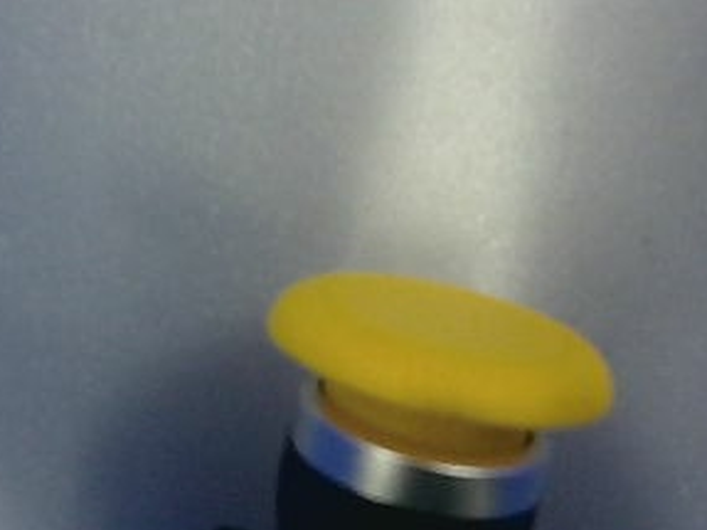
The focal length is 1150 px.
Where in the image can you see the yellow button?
(437, 353)

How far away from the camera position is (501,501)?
0.438 feet

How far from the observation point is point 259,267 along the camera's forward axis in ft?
0.542

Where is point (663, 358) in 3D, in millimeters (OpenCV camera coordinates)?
(44, 13, 168)

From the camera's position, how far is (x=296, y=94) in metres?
0.158

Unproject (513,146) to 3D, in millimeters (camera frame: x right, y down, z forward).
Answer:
(22, -16, 159)

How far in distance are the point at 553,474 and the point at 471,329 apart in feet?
0.112

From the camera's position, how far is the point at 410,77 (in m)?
0.156

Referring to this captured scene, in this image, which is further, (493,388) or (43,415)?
(43,415)

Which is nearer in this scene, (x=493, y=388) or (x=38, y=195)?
(x=493, y=388)

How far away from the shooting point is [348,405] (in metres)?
0.140

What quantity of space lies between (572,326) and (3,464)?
0.087 meters

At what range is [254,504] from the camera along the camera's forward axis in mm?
173

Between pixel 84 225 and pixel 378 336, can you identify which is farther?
pixel 84 225

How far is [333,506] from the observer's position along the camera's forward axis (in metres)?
0.134

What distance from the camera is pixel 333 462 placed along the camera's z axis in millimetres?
134

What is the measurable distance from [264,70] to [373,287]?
3.4 cm
